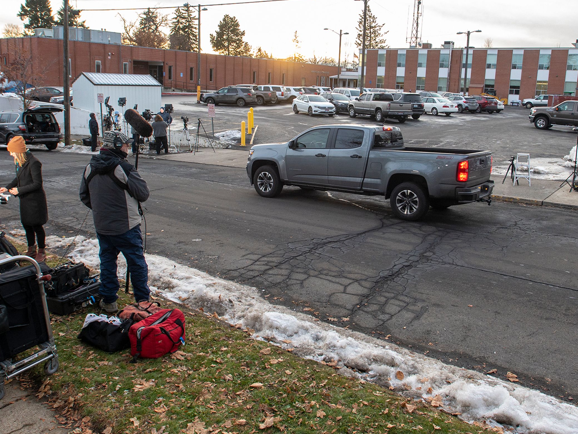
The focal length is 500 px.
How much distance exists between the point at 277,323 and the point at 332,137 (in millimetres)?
6508

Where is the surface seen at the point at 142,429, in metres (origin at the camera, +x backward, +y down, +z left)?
(-3.68, 1.45, 1.01)

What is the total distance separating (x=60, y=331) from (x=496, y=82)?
72176mm

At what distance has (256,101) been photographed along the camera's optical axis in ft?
143

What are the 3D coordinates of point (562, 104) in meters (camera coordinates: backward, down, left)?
(-28.60, -6.80, -16.56)

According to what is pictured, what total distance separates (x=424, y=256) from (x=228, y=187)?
7189mm

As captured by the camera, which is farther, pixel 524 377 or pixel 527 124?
pixel 527 124

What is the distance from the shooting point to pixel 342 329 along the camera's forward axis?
5318 mm

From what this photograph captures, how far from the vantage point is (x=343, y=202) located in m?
11.6

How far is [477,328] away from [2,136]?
80.5 feet

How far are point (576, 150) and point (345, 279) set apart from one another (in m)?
12.4

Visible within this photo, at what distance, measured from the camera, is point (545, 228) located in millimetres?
9564

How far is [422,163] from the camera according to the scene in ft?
31.3

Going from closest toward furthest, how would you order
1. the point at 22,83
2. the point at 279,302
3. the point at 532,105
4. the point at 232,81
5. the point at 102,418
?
the point at 102,418
the point at 279,302
the point at 22,83
the point at 532,105
the point at 232,81

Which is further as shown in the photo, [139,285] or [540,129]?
[540,129]

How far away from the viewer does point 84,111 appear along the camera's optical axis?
91.7 feet

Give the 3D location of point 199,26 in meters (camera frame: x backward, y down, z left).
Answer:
(-46.12, -18.03, 8.38)

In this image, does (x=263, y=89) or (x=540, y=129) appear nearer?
(x=540, y=129)

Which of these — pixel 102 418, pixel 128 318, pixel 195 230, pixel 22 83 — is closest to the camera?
pixel 102 418

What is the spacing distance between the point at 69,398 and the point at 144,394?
22.7 inches

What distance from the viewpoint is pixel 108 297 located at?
18.4 feet

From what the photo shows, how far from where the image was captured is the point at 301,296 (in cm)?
624

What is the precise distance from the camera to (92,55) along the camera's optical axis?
54.0 m
